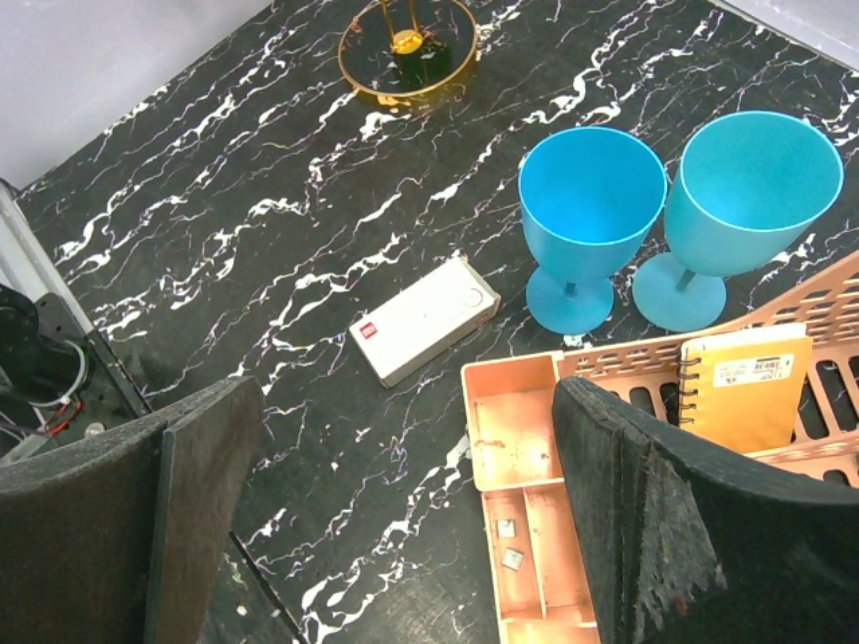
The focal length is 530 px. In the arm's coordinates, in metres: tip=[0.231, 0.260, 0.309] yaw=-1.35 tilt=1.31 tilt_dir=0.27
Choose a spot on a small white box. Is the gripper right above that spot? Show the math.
Small white box: at (439, 309)
Where the gripper would land: (471, 482)
Gap right in the picture ~ -0.025 m
Gap up in the picture ~ 0.146 m
Picture right, in the arm's axes = (cos(yaw), sin(yaw)) = (cos(-1.35), sin(-1.35)) = (0.219, -0.976)
Picture up, in the arm's axes = (-sin(yaw), cos(yaw)) = (0.976, 0.219)
Move = gap right * picture right + gap up * picture up = -0.025 * (0.219, -0.976) + 0.146 * (0.976, 0.219) = (0.137, 0.056) m
New position = tip + move = (0.231, 0.260) + (0.137, 0.056) = (0.368, 0.316) m
Length of the move = sqrt(0.137**2 + 0.056**2) = 0.148 m
Lined up (within 0.02 m)? 0.148 >= 0.02, so no
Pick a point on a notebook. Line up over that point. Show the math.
Notebook: at (741, 376)
Where the gripper would land: (471, 482)
Gap right in the picture ~ 0.180 m
Gap up in the picture ~ 0.063 m
Picture right, in the arm's axes = (cos(yaw), sin(yaw)) = (cos(-1.35), sin(-1.35)) = (0.219, -0.976)
Picture up, in the arm's axes = (-sin(yaw), cos(yaw)) = (0.976, 0.219)
Move = gap right * picture right + gap up * picture up = 0.180 * (0.219, -0.976) + 0.063 * (0.976, 0.219) = (0.101, -0.162) m
New position = tip + move = (0.231, 0.260) + (0.101, -0.162) = (0.332, 0.098) m
Length of the move = sqrt(0.101**2 + (-0.162)**2) = 0.191 m
Lined up before the move (within 0.02 m)? 0.191 >= 0.02, so no
